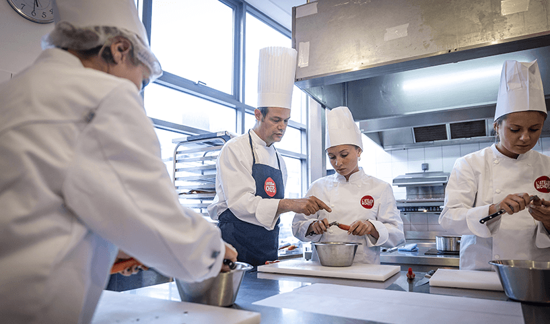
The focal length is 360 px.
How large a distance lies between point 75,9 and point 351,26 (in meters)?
1.52

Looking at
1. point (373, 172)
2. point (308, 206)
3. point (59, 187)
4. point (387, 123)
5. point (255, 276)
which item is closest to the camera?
point (59, 187)

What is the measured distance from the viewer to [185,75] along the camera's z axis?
4.02m

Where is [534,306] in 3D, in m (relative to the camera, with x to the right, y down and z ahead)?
(0.73, 0.40, 1.01)

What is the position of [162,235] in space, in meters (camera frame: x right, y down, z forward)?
(-0.21, 0.14, 0.67)

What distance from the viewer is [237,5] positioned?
491cm

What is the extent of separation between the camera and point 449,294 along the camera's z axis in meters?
1.21

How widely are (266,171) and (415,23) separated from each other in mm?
1136

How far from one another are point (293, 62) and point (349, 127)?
0.54m

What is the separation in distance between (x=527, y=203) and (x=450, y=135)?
2.19 metres

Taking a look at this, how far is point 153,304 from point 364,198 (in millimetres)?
1490

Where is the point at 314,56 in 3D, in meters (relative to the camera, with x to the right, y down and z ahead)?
(0.23, -0.62, 2.11)

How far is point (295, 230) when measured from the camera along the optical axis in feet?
7.16

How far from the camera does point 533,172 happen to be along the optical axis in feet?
5.91

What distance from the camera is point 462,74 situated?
8.60 ft

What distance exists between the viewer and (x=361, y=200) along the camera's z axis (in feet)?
7.18

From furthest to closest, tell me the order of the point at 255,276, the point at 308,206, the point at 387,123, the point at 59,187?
the point at 387,123 > the point at 308,206 > the point at 255,276 > the point at 59,187

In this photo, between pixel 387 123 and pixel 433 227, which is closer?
pixel 387 123

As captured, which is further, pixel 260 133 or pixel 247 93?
pixel 247 93

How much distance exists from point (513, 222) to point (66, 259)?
1870mm

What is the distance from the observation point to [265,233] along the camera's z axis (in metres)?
2.09

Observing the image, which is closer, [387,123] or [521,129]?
[521,129]

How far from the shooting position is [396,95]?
9.16 ft
